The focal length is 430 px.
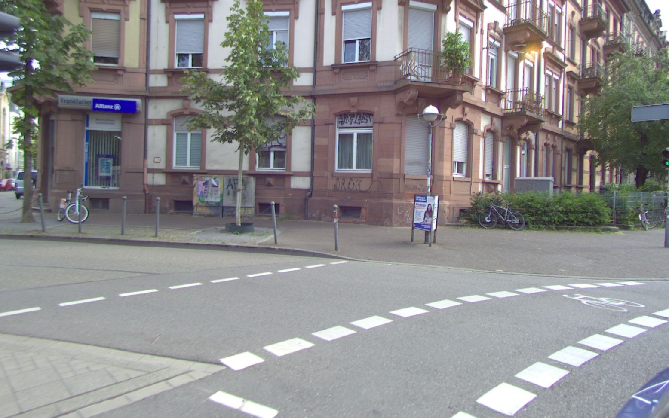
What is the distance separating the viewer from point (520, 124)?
18744 mm

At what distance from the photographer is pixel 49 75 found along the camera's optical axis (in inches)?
462

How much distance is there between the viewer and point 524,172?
21.2 meters

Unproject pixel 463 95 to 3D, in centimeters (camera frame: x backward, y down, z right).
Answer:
(-1430, -362, 425)

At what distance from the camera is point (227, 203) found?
15.4m

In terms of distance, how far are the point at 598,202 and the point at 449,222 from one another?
6016 mm

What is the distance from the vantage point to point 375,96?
580 inches

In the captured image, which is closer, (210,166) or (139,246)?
(139,246)

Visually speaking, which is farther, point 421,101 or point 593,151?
point 593,151

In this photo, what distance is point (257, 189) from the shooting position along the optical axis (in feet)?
51.9

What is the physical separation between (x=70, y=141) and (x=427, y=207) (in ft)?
43.5

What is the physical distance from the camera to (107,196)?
15.6 metres

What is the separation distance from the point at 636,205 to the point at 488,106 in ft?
23.8

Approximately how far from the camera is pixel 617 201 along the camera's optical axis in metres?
18.4

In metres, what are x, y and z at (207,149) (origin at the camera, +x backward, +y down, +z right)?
(-15.90, -2.18, -4.85)

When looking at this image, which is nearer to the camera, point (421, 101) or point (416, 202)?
point (416, 202)

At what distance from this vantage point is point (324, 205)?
15.3 meters

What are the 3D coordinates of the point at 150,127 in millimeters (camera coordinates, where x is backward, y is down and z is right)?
(-16024, -3040, -7183)

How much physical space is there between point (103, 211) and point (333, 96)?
9.59 metres

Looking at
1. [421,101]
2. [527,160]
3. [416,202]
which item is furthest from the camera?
[527,160]

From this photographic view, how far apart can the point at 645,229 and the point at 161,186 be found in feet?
62.2

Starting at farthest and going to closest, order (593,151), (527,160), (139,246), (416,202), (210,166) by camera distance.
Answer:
(593,151), (527,160), (210,166), (416,202), (139,246)

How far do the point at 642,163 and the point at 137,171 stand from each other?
23.8 m
